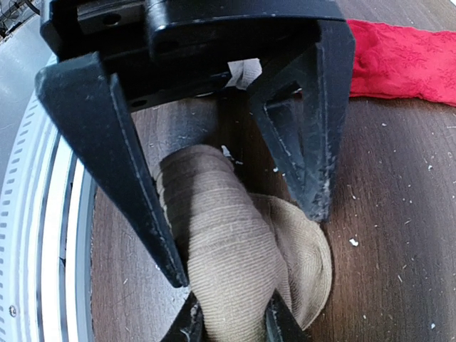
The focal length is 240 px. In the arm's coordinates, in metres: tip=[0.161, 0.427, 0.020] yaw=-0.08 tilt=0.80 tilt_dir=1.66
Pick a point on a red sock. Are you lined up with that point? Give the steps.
Red sock: at (406, 64)
Spot straight below the gripper: (234, 299)
Error right in the image ~ 0.126 m
Error up in the image ~ 0.132 m
Image right, in the arm's axes = (cos(yaw), sin(yaw)) = (cos(-0.08), sin(-0.08)) = (0.997, -0.080)
Image up, in the arm's axes = (-sin(yaw), cos(yaw)) = (0.080, 0.997)
Move = error right * image right + error up * image up = 0.126 * (0.997, -0.080) + 0.132 * (0.080, 0.997) = (0.136, 0.122) m
New position = tip + move = (0.161, 0.427) + (0.136, 0.122) = (0.297, 0.549) m
Distance to move = sqrt(0.136**2 + 0.122**2) = 0.183 m
Lined up (within 0.02 m)? 0.183 >= 0.02, so no
